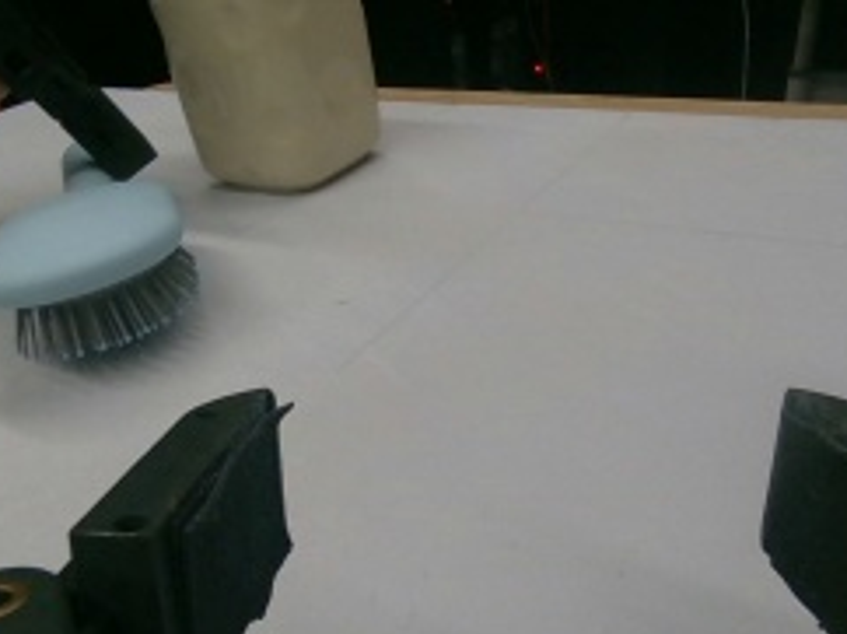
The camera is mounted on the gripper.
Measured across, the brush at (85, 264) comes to 3.0 inches.
